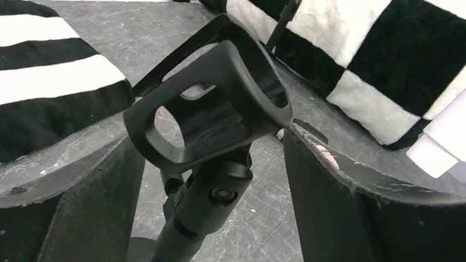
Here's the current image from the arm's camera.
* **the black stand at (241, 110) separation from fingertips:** 70 mm
